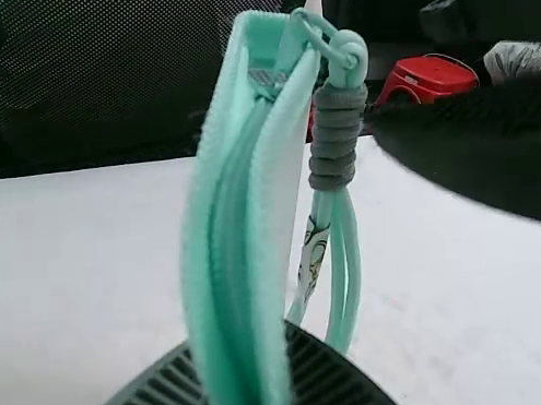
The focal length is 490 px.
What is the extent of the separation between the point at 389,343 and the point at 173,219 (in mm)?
197

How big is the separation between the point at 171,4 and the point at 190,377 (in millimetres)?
540

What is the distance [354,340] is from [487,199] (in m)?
0.240

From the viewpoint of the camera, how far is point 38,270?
346 millimetres

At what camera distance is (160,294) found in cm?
34.0

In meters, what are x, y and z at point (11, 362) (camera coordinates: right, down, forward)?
(-0.150, 0.093, 0.284)

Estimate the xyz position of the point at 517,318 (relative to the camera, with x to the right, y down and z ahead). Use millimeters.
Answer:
(180, 84, 355)

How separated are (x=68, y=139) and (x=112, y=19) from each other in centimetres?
20.1

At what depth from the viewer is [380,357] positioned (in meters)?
0.312

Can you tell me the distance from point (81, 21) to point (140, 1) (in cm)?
6.8

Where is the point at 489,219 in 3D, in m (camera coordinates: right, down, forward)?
(0.202, 0.016, 0.455)

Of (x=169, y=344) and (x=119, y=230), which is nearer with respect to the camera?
(x=169, y=344)

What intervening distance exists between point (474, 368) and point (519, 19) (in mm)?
241

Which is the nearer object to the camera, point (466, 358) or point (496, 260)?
point (466, 358)

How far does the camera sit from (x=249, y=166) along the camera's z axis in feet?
0.345

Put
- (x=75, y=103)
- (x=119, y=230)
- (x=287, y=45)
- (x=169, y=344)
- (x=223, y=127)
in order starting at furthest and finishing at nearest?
(x=75, y=103)
(x=119, y=230)
(x=169, y=344)
(x=287, y=45)
(x=223, y=127)

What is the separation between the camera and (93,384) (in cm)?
27.8

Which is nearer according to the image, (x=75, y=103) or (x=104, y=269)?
(x=104, y=269)

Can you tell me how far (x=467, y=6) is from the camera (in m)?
0.154

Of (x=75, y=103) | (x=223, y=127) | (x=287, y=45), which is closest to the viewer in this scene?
(x=223, y=127)

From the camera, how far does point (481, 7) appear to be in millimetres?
151

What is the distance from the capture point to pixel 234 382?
0.097m

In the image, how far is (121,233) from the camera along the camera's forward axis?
0.388m
